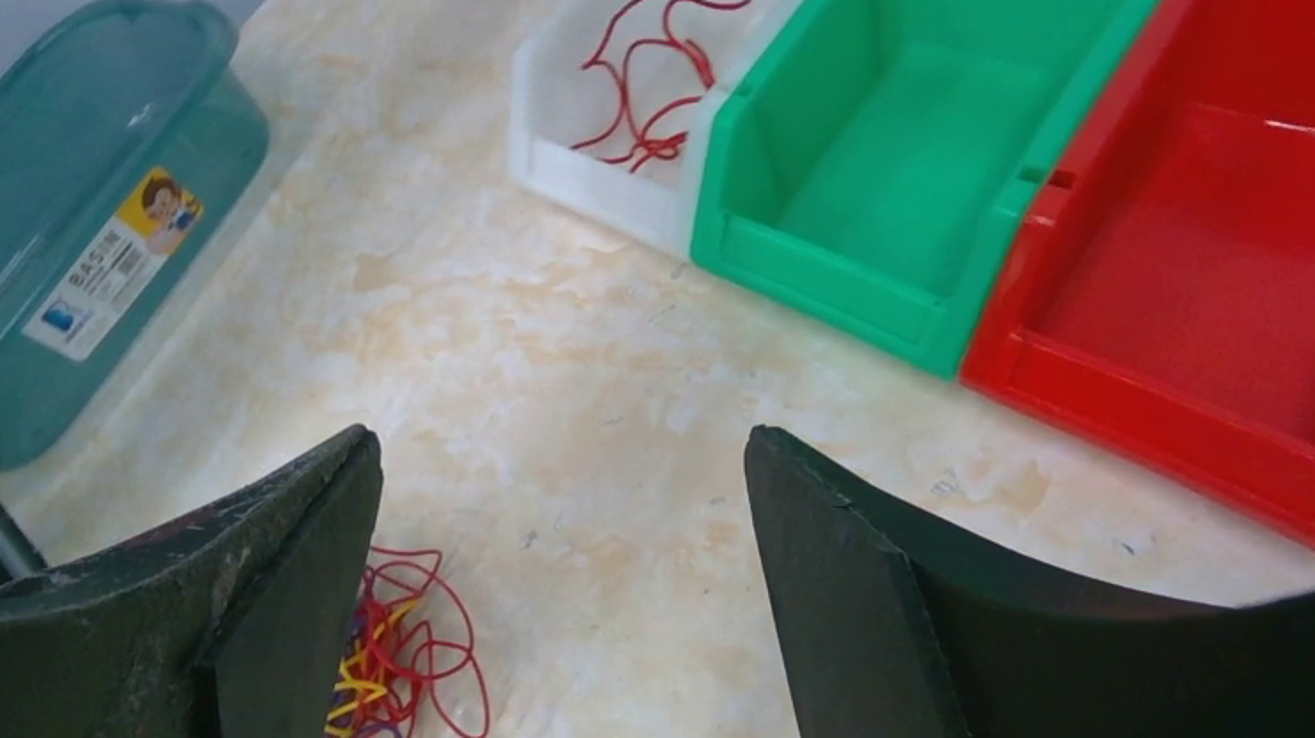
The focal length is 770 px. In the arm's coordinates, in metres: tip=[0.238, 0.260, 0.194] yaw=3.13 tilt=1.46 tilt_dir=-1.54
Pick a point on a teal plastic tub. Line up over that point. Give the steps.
Teal plastic tub: at (901, 114)
Spot straight below the gripper: (746, 630)
Offset right in the picture ≈ 0.105 m
Offset up in the picture ≈ 0.225 m
Picture right, in the arm's axes = (cos(yaw), sin(yaw)) = (cos(3.13), sin(3.13)) = (-1.000, 0.012)
Picture up, in the arm's axes = (-sin(yaw), cos(yaw)) = (-0.012, -1.000)
Move = offset right × picture right + offset up × picture up = 0.105 × (-1.000, 0.012) + 0.225 × (-0.012, -1.000) = (-0.108, -0.224) m
Target = tip + move = (0.238, 0.260) + (-0.108, -0.224) = (0.130, 0.036) m
Length of the move = √((-0.108)² + (-0.224)²) = 0.249 m
Lined up to begin with (within 0.02 m)? 0.249 ≥ 0.02, so no
